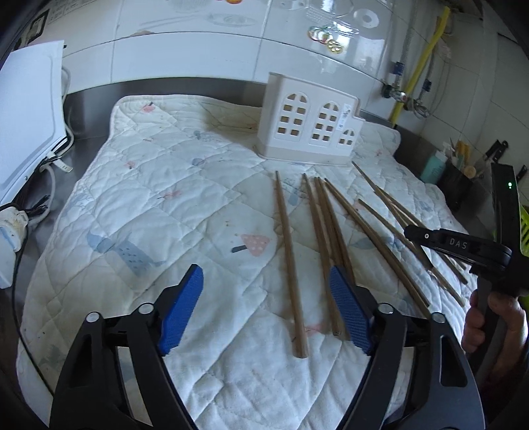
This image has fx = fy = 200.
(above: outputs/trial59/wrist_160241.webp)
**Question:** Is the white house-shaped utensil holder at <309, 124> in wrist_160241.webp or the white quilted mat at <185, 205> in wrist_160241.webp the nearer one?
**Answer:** the white quilted mat

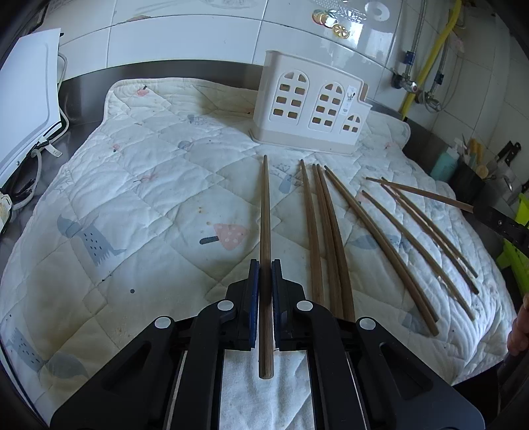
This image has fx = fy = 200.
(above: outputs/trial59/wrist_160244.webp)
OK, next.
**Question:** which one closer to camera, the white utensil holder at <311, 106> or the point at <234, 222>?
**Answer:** the point at <234, 222>

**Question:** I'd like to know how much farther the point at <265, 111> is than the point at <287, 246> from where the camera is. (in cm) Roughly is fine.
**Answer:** around 11 centimeters

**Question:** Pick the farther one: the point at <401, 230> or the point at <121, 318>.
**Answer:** the point at <401, 230>

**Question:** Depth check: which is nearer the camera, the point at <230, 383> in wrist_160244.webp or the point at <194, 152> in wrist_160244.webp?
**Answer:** the point at <230, 383> in wrist_160244.webp

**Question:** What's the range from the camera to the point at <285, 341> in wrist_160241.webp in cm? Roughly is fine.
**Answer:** around 12 centimeters

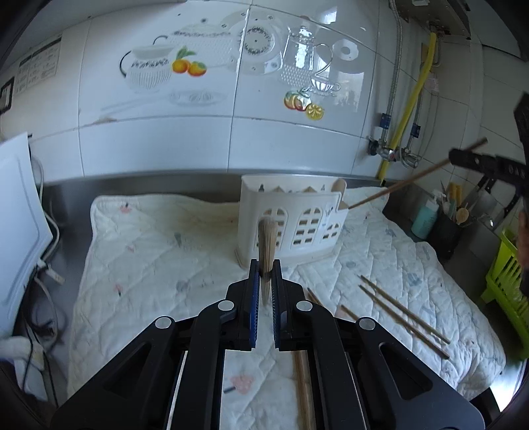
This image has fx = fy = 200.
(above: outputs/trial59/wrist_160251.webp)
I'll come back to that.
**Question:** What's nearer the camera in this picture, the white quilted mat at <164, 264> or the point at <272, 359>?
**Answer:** the point at <272, 359>

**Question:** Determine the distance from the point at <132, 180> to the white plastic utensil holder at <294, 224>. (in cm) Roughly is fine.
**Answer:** around 32 centimeters

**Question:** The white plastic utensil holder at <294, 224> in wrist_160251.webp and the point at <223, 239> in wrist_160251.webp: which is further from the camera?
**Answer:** the point at <223, 239> in wrist_160251.webp

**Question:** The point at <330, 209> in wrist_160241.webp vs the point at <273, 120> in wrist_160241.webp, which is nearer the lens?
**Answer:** the point at <330, 209> in wrist_160241.webp

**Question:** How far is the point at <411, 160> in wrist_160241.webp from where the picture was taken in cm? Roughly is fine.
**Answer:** around 62 centimeters

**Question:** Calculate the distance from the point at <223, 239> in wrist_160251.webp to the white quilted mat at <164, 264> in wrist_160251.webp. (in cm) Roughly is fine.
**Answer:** around 13 centimeters

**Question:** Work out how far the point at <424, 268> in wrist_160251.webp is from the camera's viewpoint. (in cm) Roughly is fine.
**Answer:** around 37 centimeters

